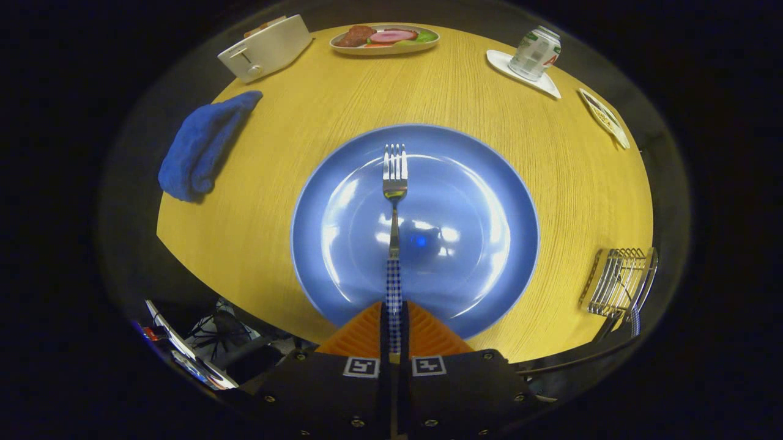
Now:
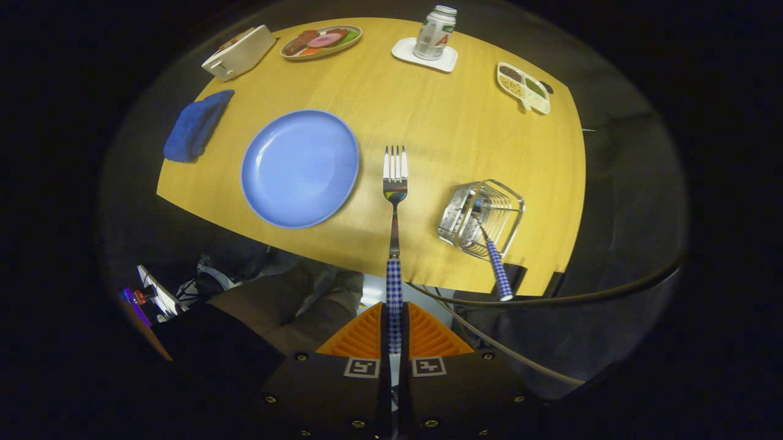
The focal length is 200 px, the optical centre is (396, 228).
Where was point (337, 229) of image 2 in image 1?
hidden
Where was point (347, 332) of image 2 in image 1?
on the gripper
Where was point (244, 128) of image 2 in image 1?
[282, 148]
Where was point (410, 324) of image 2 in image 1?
on the gripper
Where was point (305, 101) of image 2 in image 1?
[397, 112]
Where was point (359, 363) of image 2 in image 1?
on the gripper
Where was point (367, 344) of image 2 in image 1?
on the gripper
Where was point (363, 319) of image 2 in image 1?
on the gripper
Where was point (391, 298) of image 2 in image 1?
on the gripper
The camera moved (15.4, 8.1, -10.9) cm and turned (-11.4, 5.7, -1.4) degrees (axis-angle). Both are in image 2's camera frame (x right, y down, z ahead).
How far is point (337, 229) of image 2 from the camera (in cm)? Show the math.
In image 1: hidden, so can't triangulate
Depth by eye ≈ 30.8 cm
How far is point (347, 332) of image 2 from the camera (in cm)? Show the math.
In image 1: it moves with the camera, so can't triangulate
Depth by eye ≈ 9.5 cm
